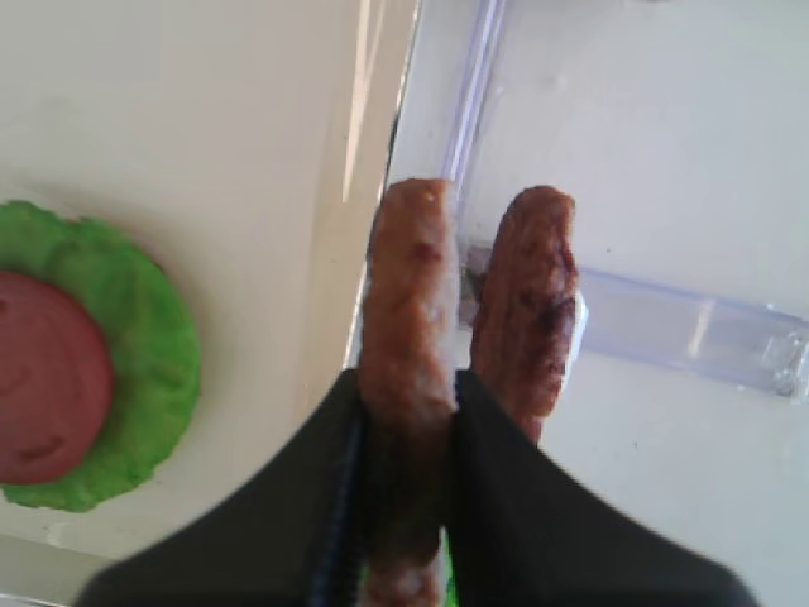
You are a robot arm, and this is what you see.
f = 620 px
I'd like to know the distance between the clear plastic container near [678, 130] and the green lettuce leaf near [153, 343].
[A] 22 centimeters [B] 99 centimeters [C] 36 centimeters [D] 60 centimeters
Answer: [A] 22 centimeters
